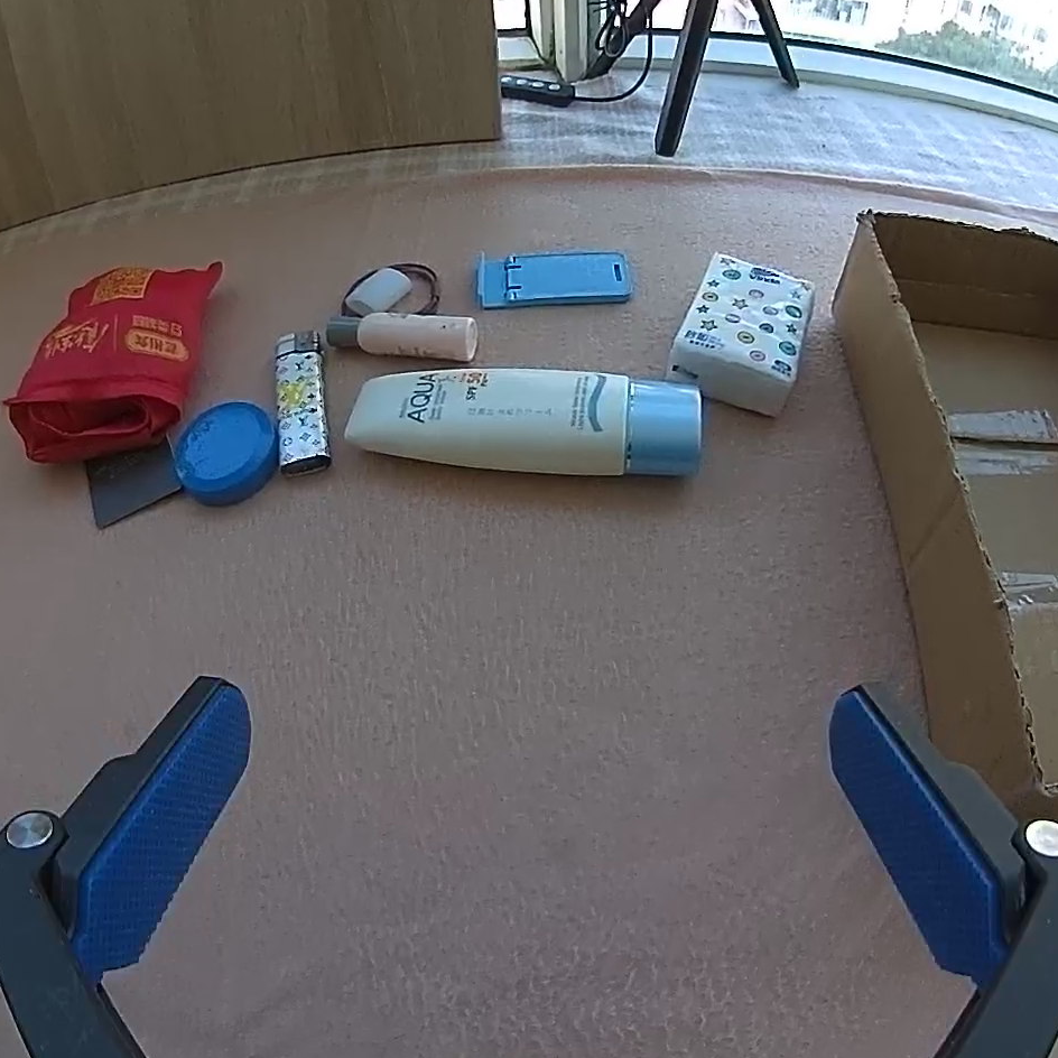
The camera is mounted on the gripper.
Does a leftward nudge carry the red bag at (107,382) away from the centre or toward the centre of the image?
Away from the centre.
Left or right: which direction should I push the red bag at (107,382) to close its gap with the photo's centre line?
Right.
